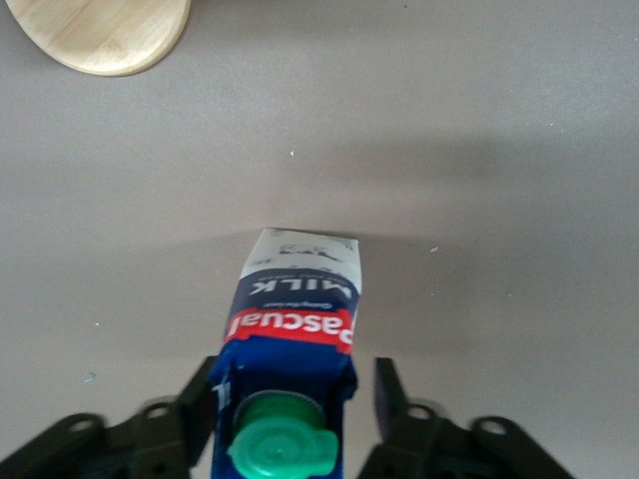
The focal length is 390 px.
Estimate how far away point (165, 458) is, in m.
0.087
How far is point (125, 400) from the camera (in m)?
0.360
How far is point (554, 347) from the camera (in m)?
0.332
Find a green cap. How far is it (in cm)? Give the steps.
Location: (283, 441)
Opposite edges: (236, 435), (335, 435)
Apparent span = 335 - 236 = 99 px
Real span: about 3.3 cm
Depth = focal length * real span / apparent span = 390 * 3.3 / 99 = 13.0 cm
